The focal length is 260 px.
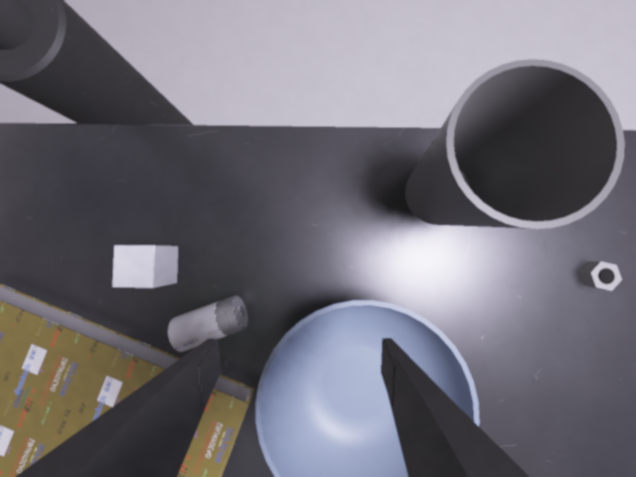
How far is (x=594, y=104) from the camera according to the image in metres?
0.12

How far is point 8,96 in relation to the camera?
0.95m

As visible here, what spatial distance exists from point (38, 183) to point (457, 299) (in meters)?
0.36

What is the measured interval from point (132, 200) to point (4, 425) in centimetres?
18.7

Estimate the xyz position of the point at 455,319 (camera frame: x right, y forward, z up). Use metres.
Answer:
(0.108, 0.203, -0.063)

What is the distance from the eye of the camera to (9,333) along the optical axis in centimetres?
19.4

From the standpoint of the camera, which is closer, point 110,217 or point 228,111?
point 110,217

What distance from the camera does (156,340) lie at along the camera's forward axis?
210mm

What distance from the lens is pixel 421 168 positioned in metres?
0.16

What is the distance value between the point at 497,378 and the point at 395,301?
97 mm

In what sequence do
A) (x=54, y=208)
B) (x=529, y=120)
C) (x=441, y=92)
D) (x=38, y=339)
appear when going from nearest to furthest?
(x=529, y=120) < (x=38, y=339) < (x=54, y=208) < (x=441, y=92)

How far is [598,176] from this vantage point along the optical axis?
0.377 ft

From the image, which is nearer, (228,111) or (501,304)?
(501,304)

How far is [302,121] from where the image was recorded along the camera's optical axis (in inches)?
35.90

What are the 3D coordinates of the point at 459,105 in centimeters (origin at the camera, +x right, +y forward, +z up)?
(6.2, 11.4, 5.8)

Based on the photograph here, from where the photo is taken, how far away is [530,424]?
0.20m

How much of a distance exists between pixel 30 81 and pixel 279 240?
0.24 m
